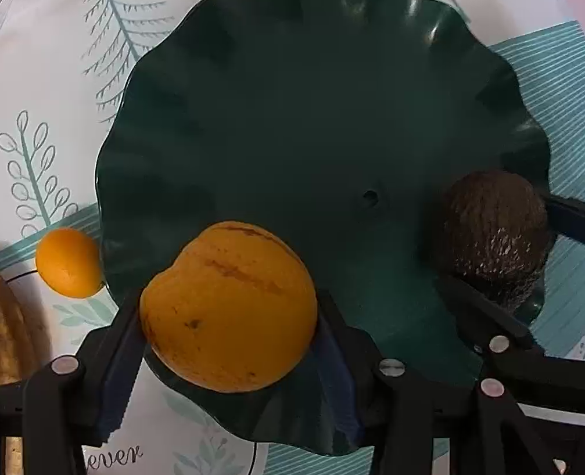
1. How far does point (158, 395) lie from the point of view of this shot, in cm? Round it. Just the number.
17
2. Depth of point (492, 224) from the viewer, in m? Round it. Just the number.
0.13
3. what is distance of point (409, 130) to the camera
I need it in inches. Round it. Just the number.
7
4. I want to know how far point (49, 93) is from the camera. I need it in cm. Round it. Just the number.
15
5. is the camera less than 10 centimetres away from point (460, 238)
No.
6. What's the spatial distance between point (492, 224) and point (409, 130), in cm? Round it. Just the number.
7
